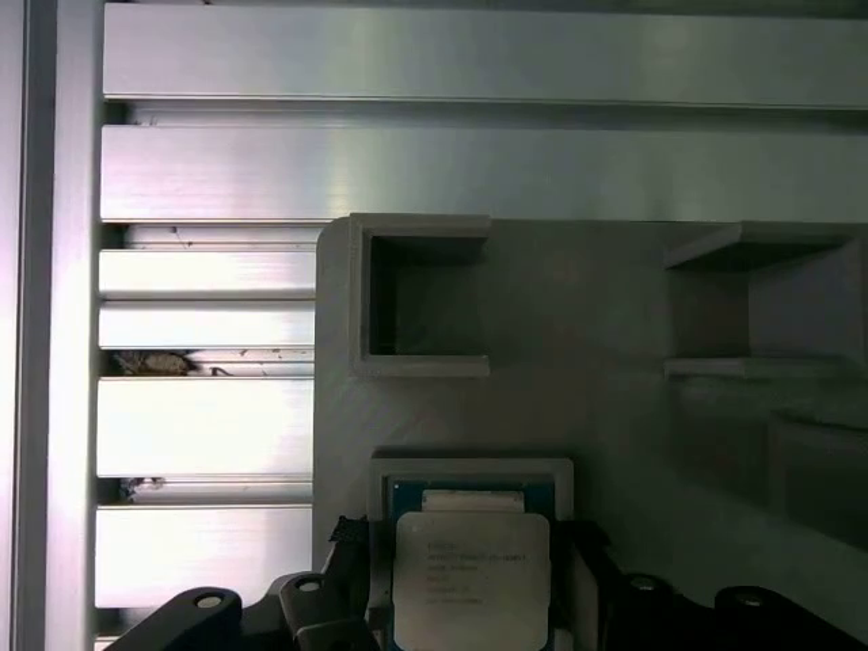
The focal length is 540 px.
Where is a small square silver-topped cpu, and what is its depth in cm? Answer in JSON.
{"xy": [471, 573], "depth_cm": 14.6}
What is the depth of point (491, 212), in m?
0.171
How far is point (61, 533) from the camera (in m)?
0.164
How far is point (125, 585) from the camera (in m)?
0.164
